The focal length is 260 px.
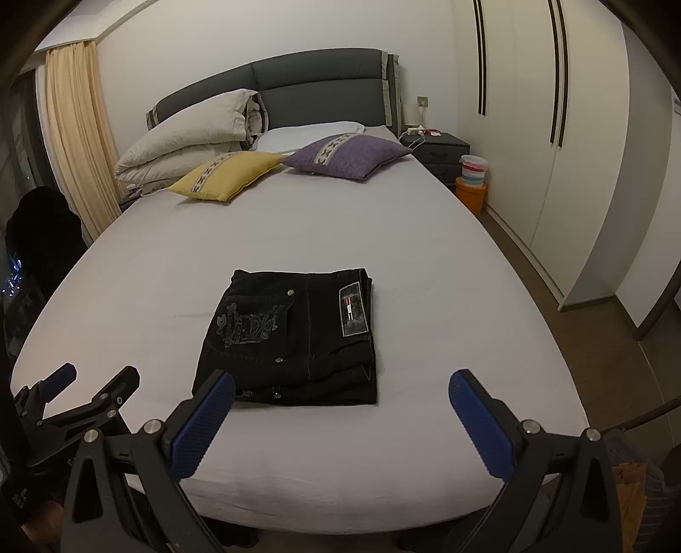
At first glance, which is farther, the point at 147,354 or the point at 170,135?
the point at 170,135

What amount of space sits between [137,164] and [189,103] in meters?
0.720

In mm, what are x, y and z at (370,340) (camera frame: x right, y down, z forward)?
(36, 63, 361)

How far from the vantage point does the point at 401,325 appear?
405 millimetres

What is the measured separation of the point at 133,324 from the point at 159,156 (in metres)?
1.566

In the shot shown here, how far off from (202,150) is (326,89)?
3.716 feet

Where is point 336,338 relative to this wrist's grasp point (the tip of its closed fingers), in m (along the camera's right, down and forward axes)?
(-0.013, 0.024, 0.233)

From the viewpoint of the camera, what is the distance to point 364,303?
0.407 m

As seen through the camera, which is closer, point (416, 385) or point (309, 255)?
point (416, 385)

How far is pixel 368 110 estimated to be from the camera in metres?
1.854

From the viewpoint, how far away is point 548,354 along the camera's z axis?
32.7 centimetres

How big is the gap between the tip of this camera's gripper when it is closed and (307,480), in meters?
0.213

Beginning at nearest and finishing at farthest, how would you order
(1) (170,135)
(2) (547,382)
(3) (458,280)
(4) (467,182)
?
(2) (547,382) < (3) (458,280) < (1) (170,135) < (4) (467,182)

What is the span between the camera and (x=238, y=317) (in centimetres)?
38.9

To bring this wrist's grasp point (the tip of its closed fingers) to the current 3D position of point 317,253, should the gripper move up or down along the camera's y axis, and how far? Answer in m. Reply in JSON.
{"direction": "up", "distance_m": 0.127}

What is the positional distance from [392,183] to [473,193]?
189.3 cm

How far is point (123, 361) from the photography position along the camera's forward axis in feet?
1.204

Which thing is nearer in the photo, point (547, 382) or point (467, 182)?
point (547, 382)

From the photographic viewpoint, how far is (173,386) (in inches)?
13.11

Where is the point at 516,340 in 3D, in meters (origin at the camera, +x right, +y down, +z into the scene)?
(0.278, 0.074, 0.358)

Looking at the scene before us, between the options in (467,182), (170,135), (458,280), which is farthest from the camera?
(467,182)

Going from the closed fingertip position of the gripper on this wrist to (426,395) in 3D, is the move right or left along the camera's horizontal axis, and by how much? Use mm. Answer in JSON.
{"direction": "right", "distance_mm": 105}

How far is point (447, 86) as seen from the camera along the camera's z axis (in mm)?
2082

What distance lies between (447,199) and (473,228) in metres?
0.197

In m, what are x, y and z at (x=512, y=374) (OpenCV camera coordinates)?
(0.244, 0.117, 0.316)

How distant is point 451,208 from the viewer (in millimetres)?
710

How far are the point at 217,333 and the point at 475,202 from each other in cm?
267.5
